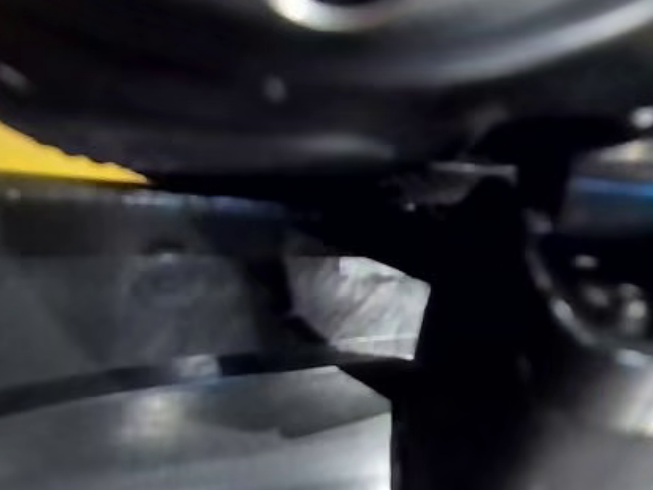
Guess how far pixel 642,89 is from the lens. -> Looks like 4.6 centimeters.
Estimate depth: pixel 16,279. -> I'd say 8.6 centimeters.
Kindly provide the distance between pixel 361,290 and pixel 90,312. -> Approximately 5.5 centimeters.
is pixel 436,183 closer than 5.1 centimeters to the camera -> No.
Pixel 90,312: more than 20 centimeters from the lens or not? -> No.
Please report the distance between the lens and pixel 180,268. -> Close to 9.3 centimeters.
